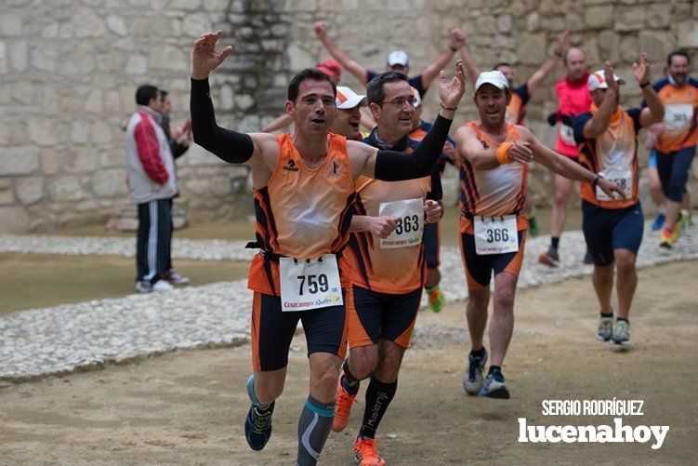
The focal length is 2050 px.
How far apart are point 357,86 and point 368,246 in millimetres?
19978

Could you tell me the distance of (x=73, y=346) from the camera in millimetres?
14579

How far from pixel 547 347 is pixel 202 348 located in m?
2.54

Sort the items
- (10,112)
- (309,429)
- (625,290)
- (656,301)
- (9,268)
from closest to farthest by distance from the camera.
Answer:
(309,429) < (625,290) < (656,301) < (9,268) < (10,112)

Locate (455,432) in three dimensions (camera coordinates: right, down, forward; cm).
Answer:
(56, 105, 1072)

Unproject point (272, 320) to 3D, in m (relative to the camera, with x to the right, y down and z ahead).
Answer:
(-0.34, 0.39, 9.20)

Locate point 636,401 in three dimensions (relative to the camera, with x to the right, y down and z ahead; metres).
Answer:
(1.65, 0.97, 11.77)

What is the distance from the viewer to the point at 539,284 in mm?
19728

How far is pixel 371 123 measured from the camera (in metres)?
14.7

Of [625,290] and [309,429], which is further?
[625,290]

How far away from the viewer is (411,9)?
3073 cm

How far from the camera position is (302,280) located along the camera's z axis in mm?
9041

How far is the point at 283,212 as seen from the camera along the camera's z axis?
29.5ft

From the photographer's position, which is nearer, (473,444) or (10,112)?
(473,444)

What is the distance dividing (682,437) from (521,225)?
2.53 metres

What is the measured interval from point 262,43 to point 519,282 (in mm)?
10940

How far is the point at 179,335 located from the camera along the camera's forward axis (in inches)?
609

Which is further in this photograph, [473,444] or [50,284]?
[50,284]

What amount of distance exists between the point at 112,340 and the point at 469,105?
17.3 metres

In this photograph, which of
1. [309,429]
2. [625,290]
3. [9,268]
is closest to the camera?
[309,429]

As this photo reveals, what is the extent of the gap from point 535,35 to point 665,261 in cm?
1080

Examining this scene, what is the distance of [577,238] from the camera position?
2483 cm

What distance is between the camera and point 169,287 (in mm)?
19096
